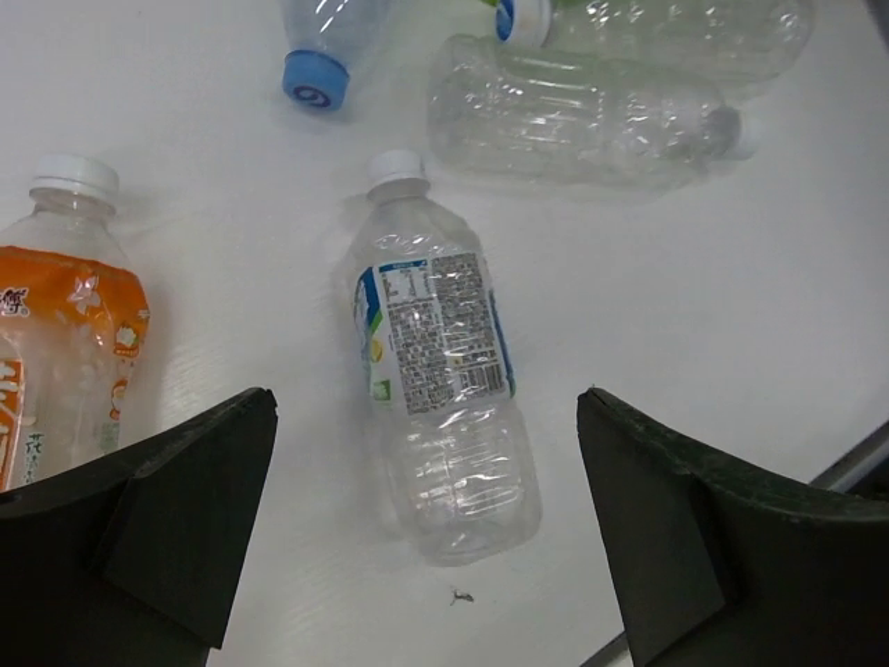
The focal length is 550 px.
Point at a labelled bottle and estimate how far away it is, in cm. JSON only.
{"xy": [445, 403], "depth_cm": 23.3}
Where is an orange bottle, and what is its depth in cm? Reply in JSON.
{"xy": [63, 348], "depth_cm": 20.1}
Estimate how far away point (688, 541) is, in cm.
8.5
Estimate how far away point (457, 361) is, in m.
0.237
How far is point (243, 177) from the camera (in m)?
0.282
